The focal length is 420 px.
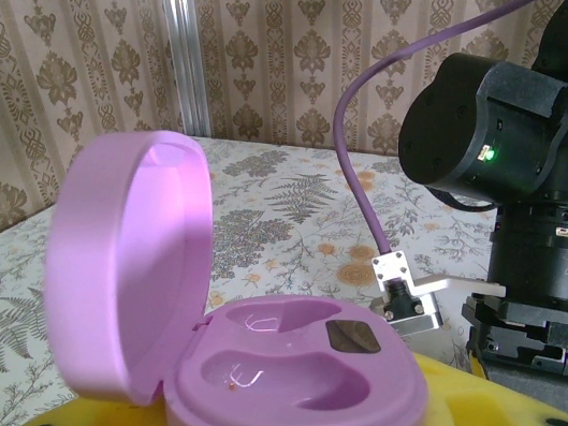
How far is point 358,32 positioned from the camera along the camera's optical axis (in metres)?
0.700

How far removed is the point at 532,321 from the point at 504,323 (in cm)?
2.7

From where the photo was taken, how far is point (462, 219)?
514mm

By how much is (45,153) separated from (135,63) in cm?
23.8

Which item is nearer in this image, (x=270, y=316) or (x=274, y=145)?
(x=270, y=316)

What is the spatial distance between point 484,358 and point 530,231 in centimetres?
7.6

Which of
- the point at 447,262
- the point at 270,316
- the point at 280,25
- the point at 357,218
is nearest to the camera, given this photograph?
the point at 270,316

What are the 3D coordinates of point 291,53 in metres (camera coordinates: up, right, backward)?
(0.289, 0.014, -0.762)

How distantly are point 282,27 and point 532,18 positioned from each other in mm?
392

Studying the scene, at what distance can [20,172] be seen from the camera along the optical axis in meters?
0.569

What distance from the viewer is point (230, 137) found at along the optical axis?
898 millimetres

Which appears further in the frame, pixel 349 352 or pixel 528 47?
pixel 528 47

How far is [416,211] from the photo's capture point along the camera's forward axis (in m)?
0.536

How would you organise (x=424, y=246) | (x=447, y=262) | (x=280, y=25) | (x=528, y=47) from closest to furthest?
(x=447, y=262)
(x=424, y=246)
(x=528, y=47)
(x=280, y=25)

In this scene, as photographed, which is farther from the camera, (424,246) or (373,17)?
(373,17)

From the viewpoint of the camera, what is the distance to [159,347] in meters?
0.075

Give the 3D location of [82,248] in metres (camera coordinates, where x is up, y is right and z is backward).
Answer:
(-0.004, -0.022, -0.047)

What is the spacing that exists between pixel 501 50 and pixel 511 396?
0.689m

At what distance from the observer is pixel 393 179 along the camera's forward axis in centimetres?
62.9

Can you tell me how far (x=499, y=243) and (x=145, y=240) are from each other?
9.08 inches

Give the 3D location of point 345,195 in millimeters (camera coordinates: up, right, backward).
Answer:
(24, 86, -588)

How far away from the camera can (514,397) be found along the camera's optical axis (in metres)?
0.066

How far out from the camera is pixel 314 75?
764 millimetres
